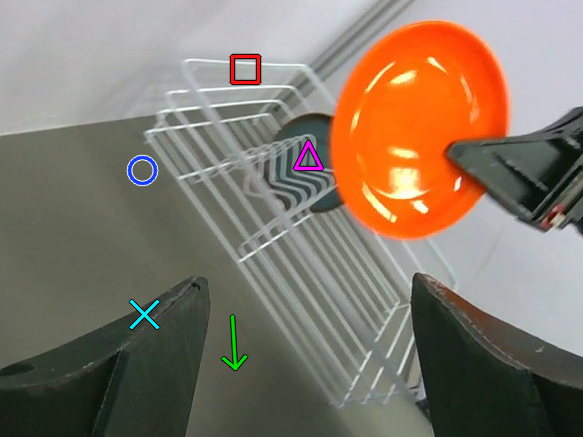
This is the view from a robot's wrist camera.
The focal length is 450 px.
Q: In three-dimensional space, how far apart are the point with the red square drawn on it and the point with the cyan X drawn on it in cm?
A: ~52.2 centimetres
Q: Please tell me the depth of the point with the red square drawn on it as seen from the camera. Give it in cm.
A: ~58.4 centimetres
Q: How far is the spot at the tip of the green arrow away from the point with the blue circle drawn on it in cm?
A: ~22.6 centimetres
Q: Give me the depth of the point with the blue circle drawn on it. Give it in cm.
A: ~48.0 centimetres
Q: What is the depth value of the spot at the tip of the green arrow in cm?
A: ~43.2 centimetres
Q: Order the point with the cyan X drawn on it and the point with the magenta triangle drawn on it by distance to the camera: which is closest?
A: the point with the cyan X drawn on it
